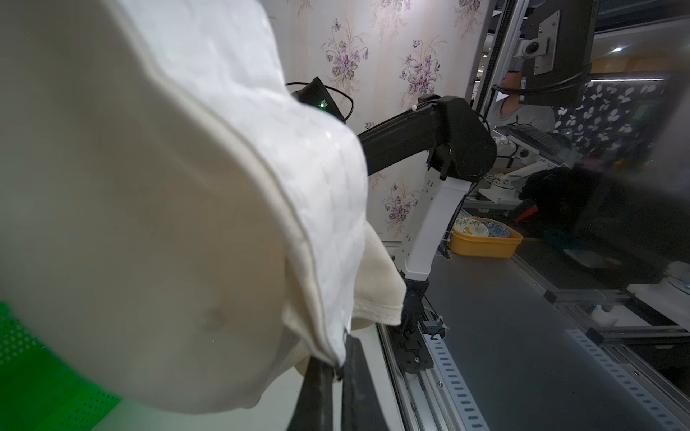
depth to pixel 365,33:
62.9 cm.
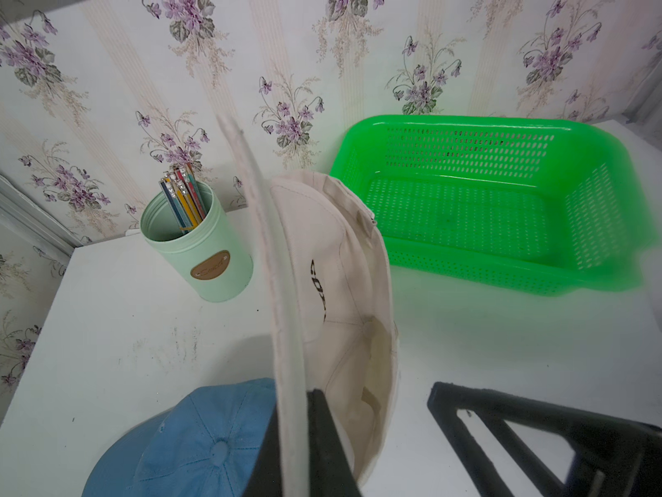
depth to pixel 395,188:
53.7 cm.
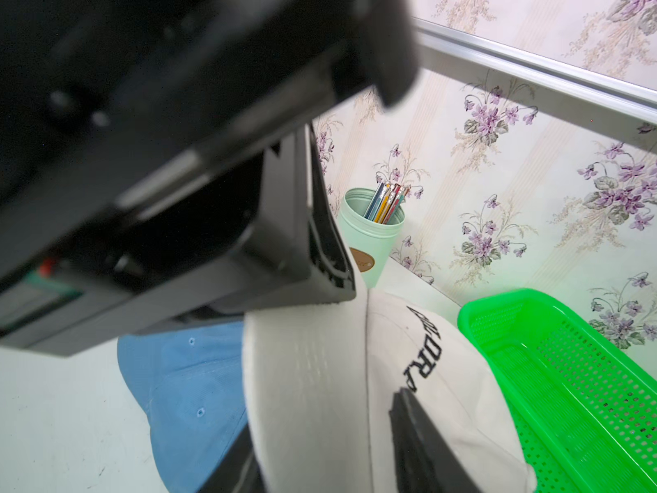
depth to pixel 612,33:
35.3 cm.
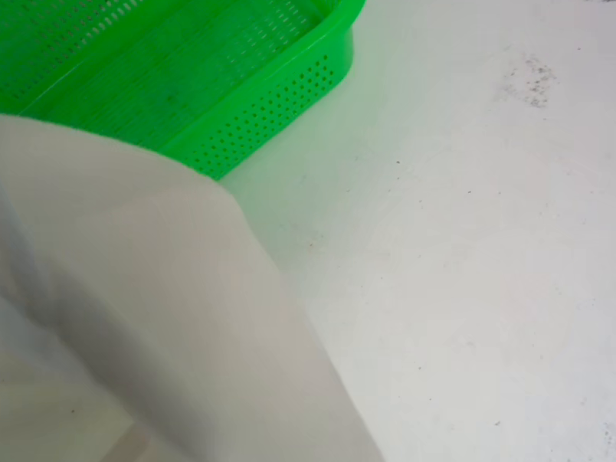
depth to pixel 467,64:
39.9 cm.
